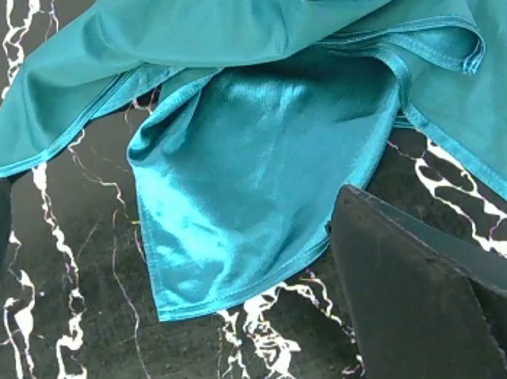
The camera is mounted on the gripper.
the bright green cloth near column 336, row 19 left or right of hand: right
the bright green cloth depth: 35 centimetres
